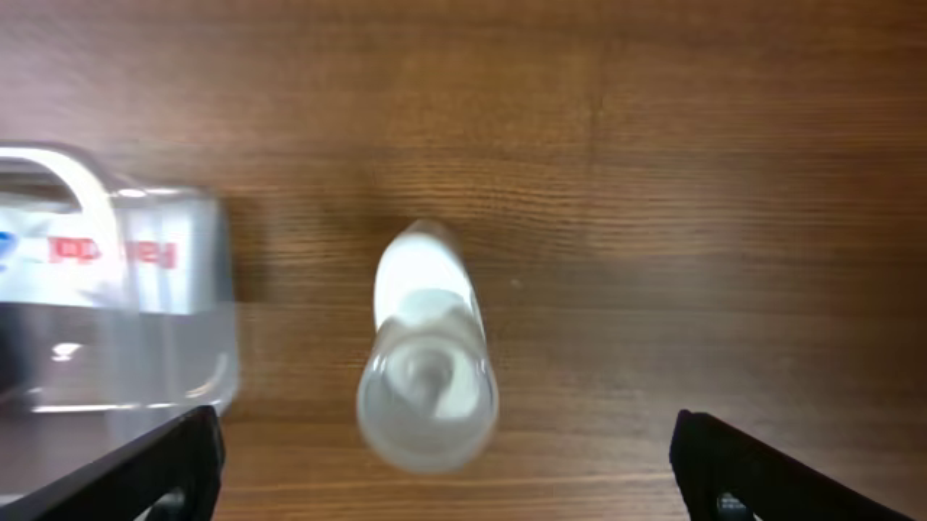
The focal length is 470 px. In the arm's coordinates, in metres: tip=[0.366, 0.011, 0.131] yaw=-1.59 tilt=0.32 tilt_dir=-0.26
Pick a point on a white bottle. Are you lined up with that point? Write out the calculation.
White bottle: at (426, 392)
Where the gripper would land: (456, 421)
Error right in the picture ≈ -0.006 m
Error up in the picture ≈ 0.005 m
Picture right, in the arm's axes = (cos(yaw), sin(yaw)) = (cos(-1.59), sin(-1.59)) = (-0.019, -1.000)
Picture up, in the arm's axes = (-sin(yaw), cos(yaw)) = (1.000, -0.019)
Move = error right * picture right + error up * picture up = -0.006 * (-0.019, -1.000) + 0.005 * (1.000, -0.019) = (0.005, 0.006) m
Goal = tip + move = (0.366, 0.011) + (0.005, 0.006) = (0.371, 0.017) m
Length of the move = sqrt(0.005^2 + 0.006^2) = 0.008 m
Lined up (within 0.02 m)? 0.008 < 0.02, so yes
